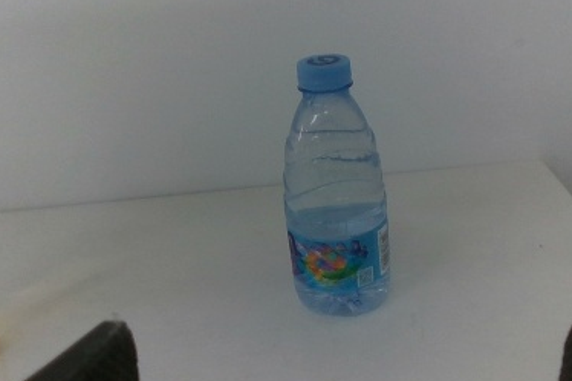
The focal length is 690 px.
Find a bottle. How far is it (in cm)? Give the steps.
Position in the image: (334, 175)
Edges: (285, 188), (383, 182)
Span in the image = √((383 − 285)² + (188 − 182)²) = 98 px
Physical span ≈ 6.0 cm
Distance from the camera = focal length × physical span / span in the image = 690 × 6.0 / 98 = 42.2 cm
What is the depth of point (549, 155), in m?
0.650
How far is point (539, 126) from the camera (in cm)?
63.7
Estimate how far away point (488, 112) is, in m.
0.633
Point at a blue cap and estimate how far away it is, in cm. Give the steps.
Position in the image: (323, 68)
Edges: (297, 72), (351, 72)
Span in the image = 351 − 297 = 54 px
Physical span ≈ 3.1 cm
Distance from the camera = focal length × physical span / span in the image = 690 × 3.1 / 54 = 39.6 cm
